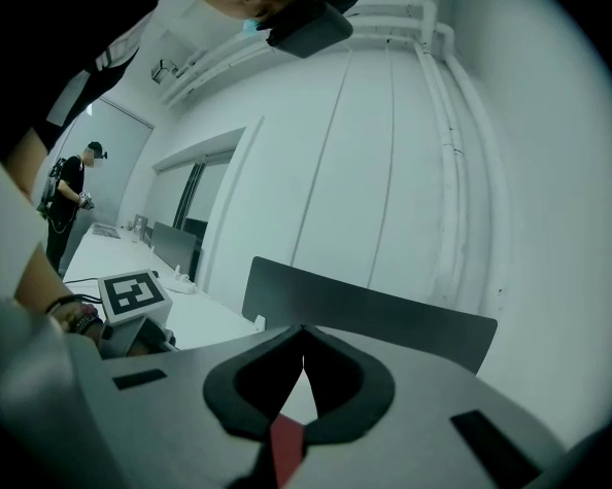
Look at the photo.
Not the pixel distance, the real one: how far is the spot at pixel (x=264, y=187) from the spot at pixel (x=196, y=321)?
24.6 in.

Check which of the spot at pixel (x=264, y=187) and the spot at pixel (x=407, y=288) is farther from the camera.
The spot at pixel (x=264, y=187).

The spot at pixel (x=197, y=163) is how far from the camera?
49.4 in.

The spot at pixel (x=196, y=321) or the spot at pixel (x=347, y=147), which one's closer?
The spot at pixel (x=196, y=321).

